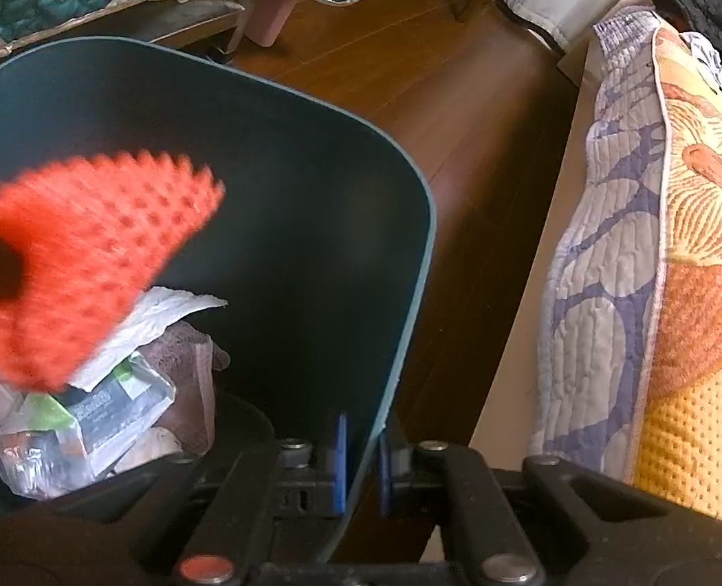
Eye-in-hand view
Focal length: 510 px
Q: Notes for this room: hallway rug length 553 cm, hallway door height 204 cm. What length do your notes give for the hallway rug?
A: 553 cm
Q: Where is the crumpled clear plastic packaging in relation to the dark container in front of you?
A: The crumpled clear plastic packaging is inside the dark container.
Q: Depth reading at the spot at (503, 440)? A rough figure will do.
A: about 31 centimeters
Q: Please verify whether the lens is less than 35 centimeters from the bin located at (302, 191).
A: yes
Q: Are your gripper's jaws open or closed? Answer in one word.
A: Closed
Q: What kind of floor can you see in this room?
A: A dark brown wooden floor
Q: Next, the distance between the spot at (285, 125) and the bin located at (302, 191). A rough figure will do.
A: about 3 centimeters
Q: Tell me the distance from the viewpoint to the spot at (285, 125). A rough figure will do.
A: about 21 centimeters
